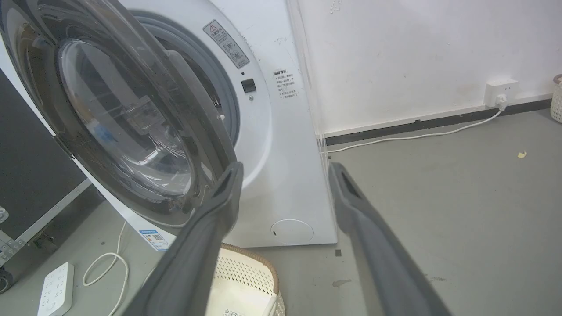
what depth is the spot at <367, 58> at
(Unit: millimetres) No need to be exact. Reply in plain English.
The estimated depth of the spot at <367, 58> from the camera is 797 millimetres.
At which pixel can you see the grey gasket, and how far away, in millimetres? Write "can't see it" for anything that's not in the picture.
<231, 109>, 410 millimetres
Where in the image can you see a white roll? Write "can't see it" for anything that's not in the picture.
can't see it
